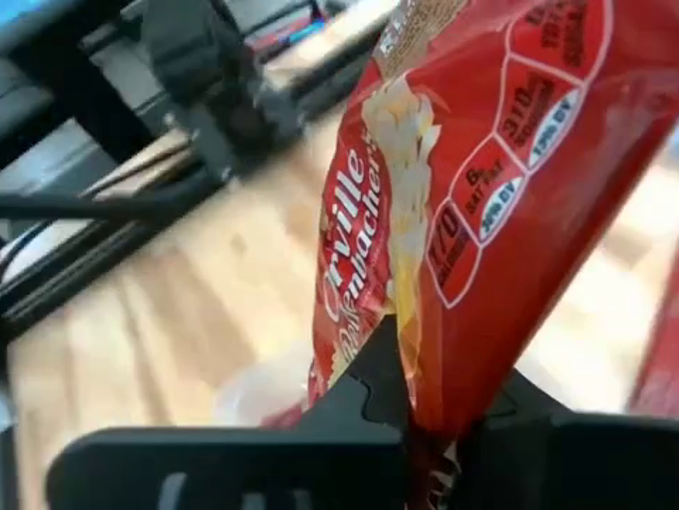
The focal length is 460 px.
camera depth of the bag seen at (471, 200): 2.5 inches.
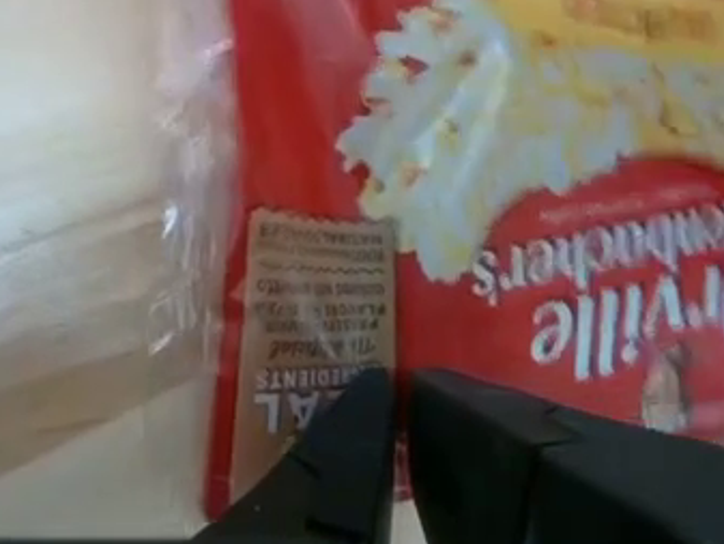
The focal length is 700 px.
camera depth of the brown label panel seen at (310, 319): 4.4 inches.
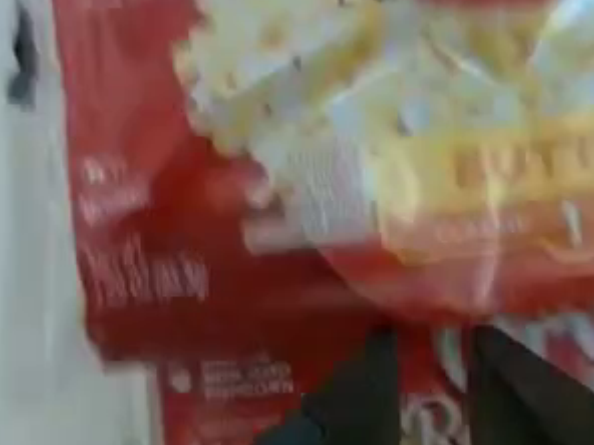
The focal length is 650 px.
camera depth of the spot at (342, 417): 2.8 inches.
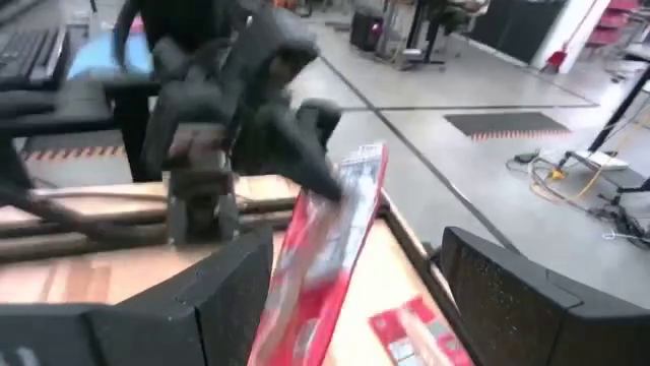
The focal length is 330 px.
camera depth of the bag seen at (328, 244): 7.4 inches.
